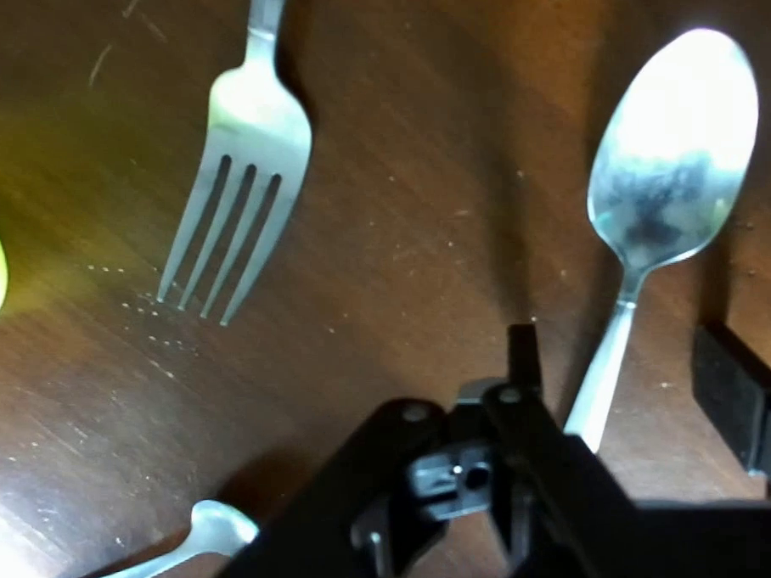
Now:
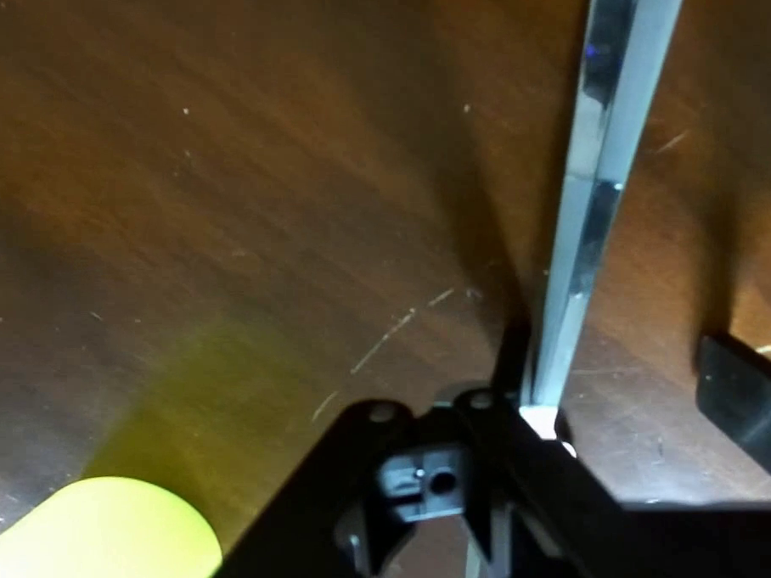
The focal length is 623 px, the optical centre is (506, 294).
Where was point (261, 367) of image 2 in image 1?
[39, 11]
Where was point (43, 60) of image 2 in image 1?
out of view
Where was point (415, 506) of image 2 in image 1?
on the gripper
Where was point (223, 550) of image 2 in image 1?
[20, 266]
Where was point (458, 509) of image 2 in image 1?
on the gripper
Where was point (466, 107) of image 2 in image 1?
out of view
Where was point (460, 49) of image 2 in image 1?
out of view
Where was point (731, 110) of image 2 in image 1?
out of view
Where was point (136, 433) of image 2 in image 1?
out of view
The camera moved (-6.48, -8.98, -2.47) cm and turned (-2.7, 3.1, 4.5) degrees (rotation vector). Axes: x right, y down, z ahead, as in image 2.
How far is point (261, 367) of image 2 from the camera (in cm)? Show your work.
Match in image 1: (39, 11)
Lens distortion: small
Without the rotation = (39, 11) rotated by (2.7, -3.1, -4.5) degrees = (-51, 3)
Parallax in y = 3 - 367 = -364 px
Pixels from centre = 3 - 294 = -291 px
Depth = (focal length * move down - pixels from centre * move ahead) / parallax = (623 * (-8.98) - (-291) * (-2.47)) / (-364) = (-5594.54 - 718.77) / (-364) = -6313.31 / (-364) = 17.3 cm
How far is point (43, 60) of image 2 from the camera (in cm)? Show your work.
Match in image 1: out of view, so can't triangulate
Estimated depth: about 14.0 cm
